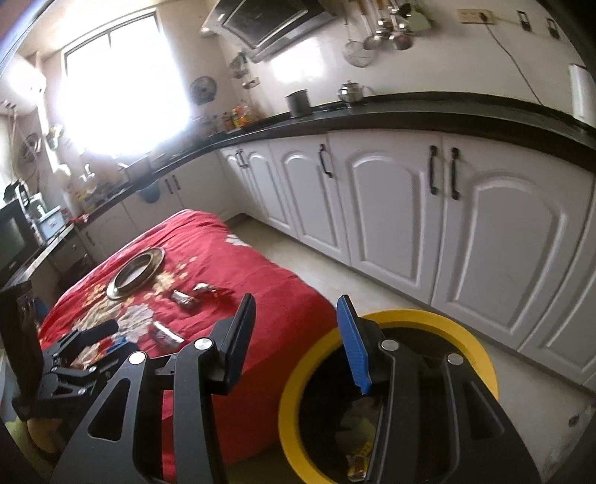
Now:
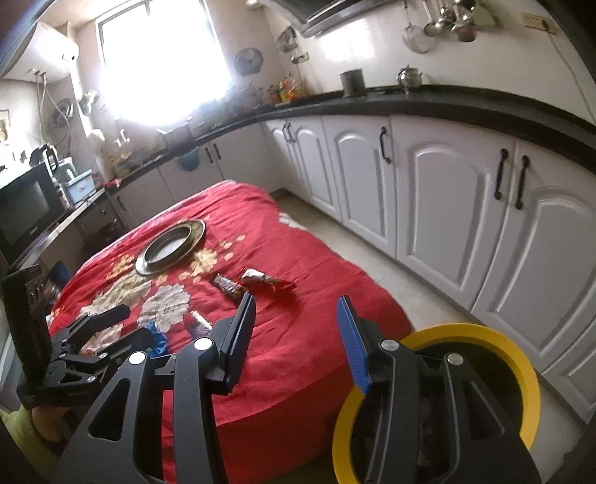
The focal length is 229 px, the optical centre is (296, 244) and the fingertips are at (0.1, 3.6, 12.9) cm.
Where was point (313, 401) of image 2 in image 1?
[255, 385]
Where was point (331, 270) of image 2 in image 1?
[265, 276]
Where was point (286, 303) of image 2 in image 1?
[227, 307]
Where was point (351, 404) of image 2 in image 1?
[292, 387]
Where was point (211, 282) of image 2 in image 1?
[169, 298]
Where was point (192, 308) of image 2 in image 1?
[155, 321]
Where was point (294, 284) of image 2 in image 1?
[233, 290]
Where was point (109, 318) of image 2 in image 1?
[97, 332]
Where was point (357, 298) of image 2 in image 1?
[286, 296]
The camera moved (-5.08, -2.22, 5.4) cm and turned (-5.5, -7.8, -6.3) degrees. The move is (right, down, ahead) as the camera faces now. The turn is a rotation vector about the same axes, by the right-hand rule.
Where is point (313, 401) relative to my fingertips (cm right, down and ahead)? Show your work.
Same point in image 1: (255, 385)
Lens distortion: too large to triangulate
Estimated depth ≈ 19.3 cm
Right of the camera ≈ 1.8 cm
Down from the camera ≈ 15.9 cm
Offset = (right, down, depth) - fingertips = (1.8, 15.9, 19.3) - (0.1, 3.6, 12.9) = (1.7, 12.3, 6.4) cm
If I closed now, would that point be between the fingertips? no
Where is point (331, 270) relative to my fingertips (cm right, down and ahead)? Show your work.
Same point in image 1: (265, 276)
Lens distortion: small
With the camera's turn undone = (265, 276) rotated by (5.5, 7.8, 6.3) degrees = (294, 252)
Disparity in x = 294 - 331 = -37 px
Pixels from centre = 294 - 296 = -2 px
Depth = (focal length · move right - pixels from centre · move ahead) / disparity = (229 · (-5.08) - (-2) · 5.4) / (-37) = (-1163.32 - (-10.8)) / (-37) = -1152.52 / (-37) = 31.1 cm
Right of the camera = (x - centre x) · depth / focal length = (331 - 296) · 31.1 / 229 = 4.8 cm
Down from the camera = (y - centre y) · depth / focal length = (270 - 244) · 31.1 / 229 = 3.5 cm
Offset = (right, down, depth) - fingertips = (4.8, 3.5, 31.1) - (0.1, 3.6, 12.9) = (4.7, -0.1, 18.2) cm
If I closed now, would that point be between the fingertips? no
